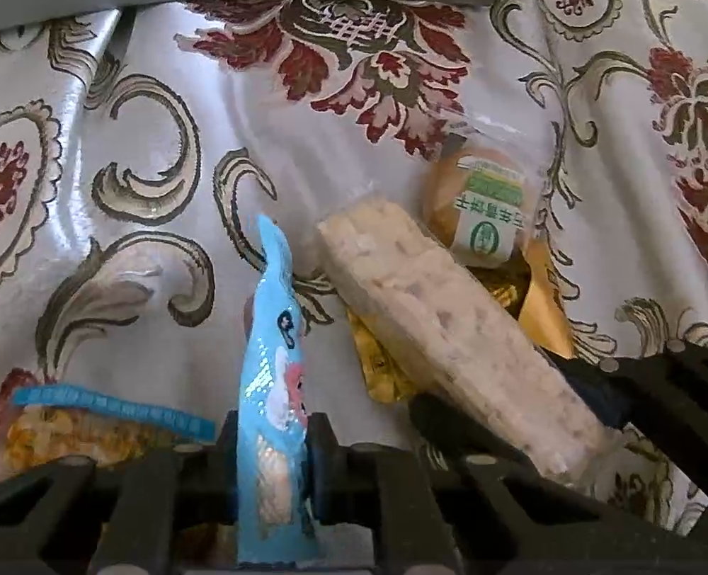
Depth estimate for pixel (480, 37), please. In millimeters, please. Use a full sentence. Measured from the camera, pixel (480, 37) is 273mm away.
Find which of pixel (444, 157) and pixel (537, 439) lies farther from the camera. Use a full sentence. Between pixel (537, 439) and pixel (444, 157), the one that lies farther from the camera is pixel (444, 157).
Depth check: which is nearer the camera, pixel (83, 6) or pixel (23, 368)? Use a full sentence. When pixel (83, 6) and pixel (23, 368) are compared by distance to the camera, the closer is pixel (23, 368).
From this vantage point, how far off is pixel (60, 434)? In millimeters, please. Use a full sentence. From the viewpoint of this photo, pixel (60, 434) is 138mm away.
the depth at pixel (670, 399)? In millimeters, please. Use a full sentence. The distance between the lens and pixel (670, 399) is 138mm.
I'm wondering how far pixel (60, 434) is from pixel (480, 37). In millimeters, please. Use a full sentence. From pixel (480, 37) to pixel (60, 434) it is 285mm.
